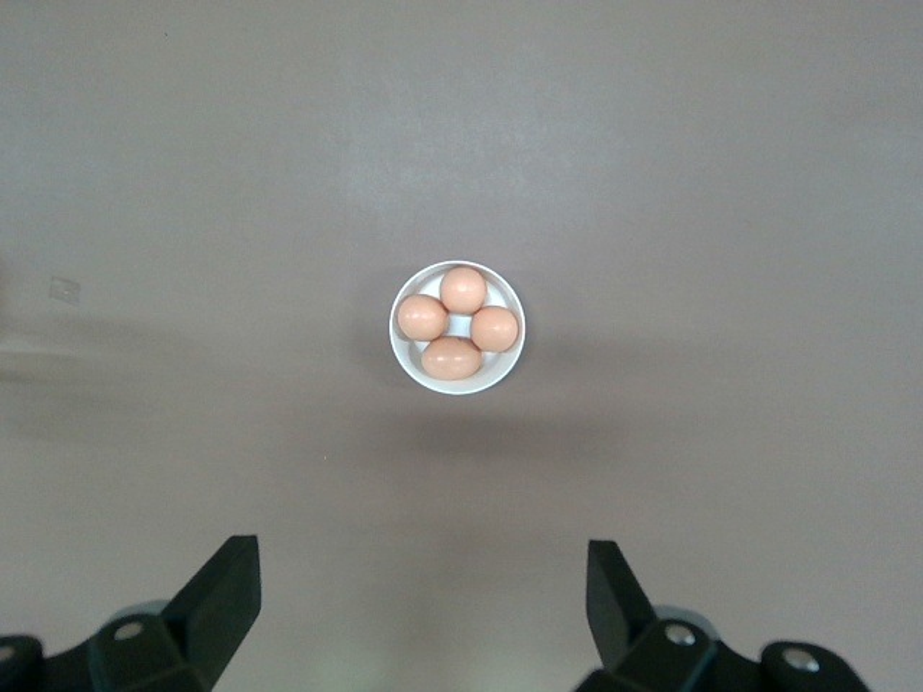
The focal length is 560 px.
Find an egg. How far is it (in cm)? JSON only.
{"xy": [450, 359], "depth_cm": 49.4}
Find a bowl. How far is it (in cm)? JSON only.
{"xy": [424, 281], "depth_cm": 50.6}
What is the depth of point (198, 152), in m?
0.515
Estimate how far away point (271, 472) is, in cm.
57.7
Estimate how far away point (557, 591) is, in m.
0.593
